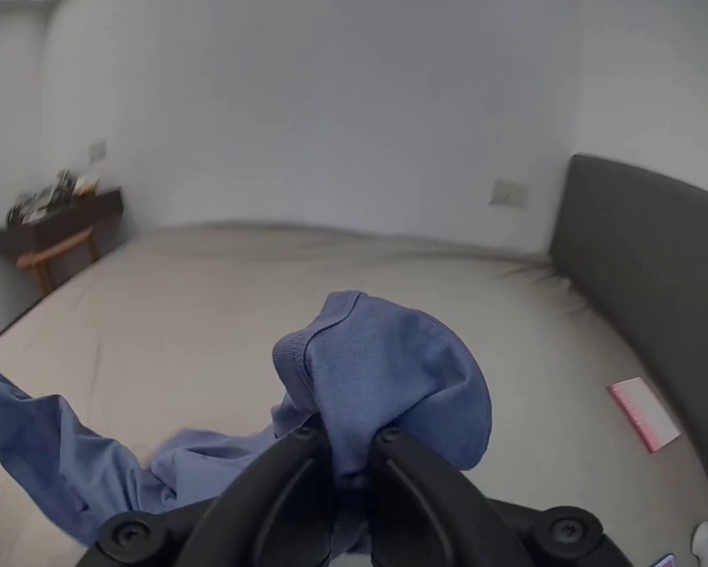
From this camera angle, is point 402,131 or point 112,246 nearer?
point 402,131

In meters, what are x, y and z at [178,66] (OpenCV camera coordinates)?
(-0.812, -1.038, 0.954)

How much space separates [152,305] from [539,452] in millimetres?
976

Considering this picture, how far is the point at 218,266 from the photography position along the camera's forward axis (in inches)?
36.32

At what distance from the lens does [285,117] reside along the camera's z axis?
3.526 feet

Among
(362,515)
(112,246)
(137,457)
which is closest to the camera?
(362,515)

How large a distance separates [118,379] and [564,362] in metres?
1.006

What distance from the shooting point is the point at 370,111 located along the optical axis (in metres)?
1.039

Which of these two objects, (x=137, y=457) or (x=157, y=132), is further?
(x=157, y=132)

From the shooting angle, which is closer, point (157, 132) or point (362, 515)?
point (362, 515)

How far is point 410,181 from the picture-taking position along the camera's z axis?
1.161 meters

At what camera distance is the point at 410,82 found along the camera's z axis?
966 millimetres

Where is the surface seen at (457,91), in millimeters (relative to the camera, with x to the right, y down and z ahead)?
(414, -771, 961)

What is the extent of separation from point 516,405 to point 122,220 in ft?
6.569

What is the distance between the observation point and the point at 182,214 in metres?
1.313

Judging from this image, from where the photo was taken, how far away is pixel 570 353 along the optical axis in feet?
1.958

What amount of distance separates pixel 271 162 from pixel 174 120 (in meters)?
0.571

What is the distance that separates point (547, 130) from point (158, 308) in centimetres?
158.6

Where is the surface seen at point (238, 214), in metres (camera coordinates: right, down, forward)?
(-0.548, -0.334, 1.295)

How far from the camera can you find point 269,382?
1.656 ft

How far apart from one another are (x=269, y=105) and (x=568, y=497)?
4.907ft

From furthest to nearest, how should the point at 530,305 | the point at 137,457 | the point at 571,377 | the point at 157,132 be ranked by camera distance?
the point at 157,132, the point at 530,305, the point at 571,377, the point at 137,457

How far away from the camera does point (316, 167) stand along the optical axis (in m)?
1.170
